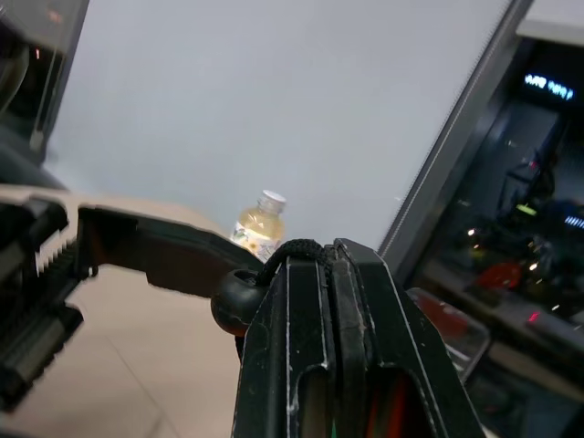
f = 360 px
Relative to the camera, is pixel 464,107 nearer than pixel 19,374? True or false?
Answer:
False
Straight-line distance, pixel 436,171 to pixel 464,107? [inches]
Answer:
4.9 in
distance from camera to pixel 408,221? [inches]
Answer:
Estimated at 28.5 in.
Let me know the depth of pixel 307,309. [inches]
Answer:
Close to 2.6 in.
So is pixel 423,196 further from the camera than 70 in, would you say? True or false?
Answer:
False
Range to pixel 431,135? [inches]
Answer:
Approximately 27.4 in.
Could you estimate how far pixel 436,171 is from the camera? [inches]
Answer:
It's 27.0 in away.
